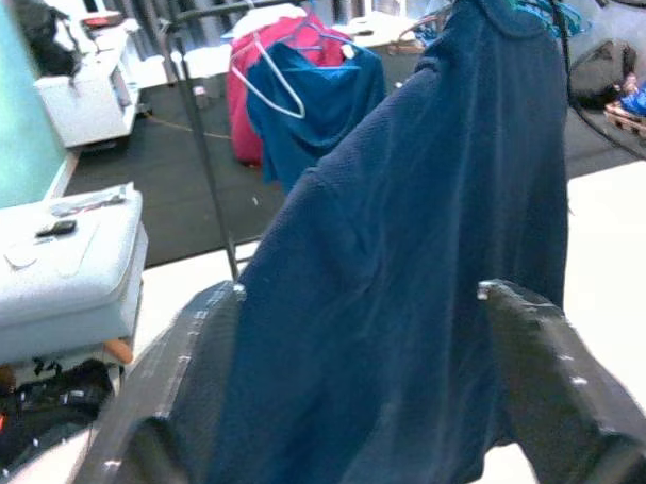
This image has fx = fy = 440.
Q: How far into the scene is the point at (76, 282), counting from the camera? Report lengths in mm. Roughly is fine. Return JSON.
A: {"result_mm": 992}
Q: In this picture, how far from the camera is the point at (171, 341)? Report lengths in mm. Roughly is fine. Return JSON.
A: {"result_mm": 82}
Q: Does the camera see the point at (99, 298) at a greater distance than the point at (33, 212)? Return JSON.
A: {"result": false}
Q: how far apart the point at (99, 298) and the point at (266, 120)
Report lengths in mm. Roughly is fine. Return JSON.
A: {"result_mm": 625}
Q: The point at (76, 282) is how far from the point at (187, 430)? Report lengths in mm. Roughly is fine. Return JSON.
A: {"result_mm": 1074}
Q: Find the depth of the point at (187, 430). Report lengths in mm. Roughly is fine. Return JSON.
A: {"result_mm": 71}
Q: How far back from the lens is the point at (77, 236)? Report lengths in mm. Roughly is fine. Return JSON.
A: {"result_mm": 1121}
Q: Length of the straight line joining the point at (33, 212) and the point at (77, 236)? Report lengths in mm. Roughly is fine. Return JSON.
A: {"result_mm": 250}
